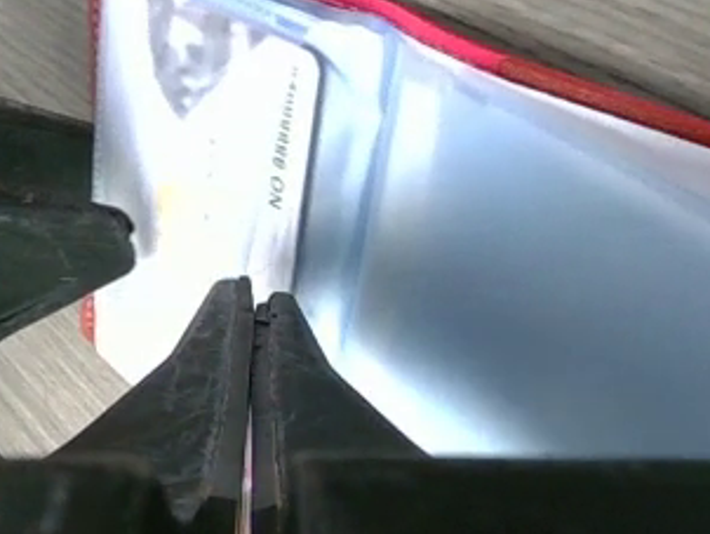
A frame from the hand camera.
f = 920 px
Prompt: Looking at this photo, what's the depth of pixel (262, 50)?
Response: Its depth is about 14.5 cm.

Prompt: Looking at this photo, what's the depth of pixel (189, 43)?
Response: Its depth is about 15.4 cm.

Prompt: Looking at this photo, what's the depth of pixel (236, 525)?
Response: Its depth is about 7.2 cm.

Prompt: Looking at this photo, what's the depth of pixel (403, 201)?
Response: Its depth is about 13.9 cm.

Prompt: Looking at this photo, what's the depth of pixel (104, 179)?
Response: Its depth is about 17.8 cm.

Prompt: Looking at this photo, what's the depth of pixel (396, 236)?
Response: Its depth is about 14.2 cm.

